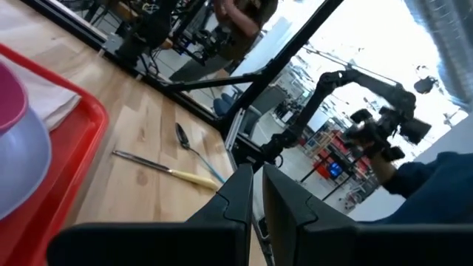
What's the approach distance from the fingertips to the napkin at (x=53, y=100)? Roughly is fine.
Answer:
Around 0.24 m
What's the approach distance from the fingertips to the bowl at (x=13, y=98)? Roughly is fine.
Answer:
Around 0.11 m
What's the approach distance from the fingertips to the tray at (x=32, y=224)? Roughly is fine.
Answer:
Around 0.08 m
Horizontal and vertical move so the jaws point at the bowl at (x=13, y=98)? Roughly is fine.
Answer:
Left by 0.21 m / up by 0.01 m
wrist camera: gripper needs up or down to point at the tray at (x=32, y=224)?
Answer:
Down
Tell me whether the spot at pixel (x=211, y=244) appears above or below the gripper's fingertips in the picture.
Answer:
Below
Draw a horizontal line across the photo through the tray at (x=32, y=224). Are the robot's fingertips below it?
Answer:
No
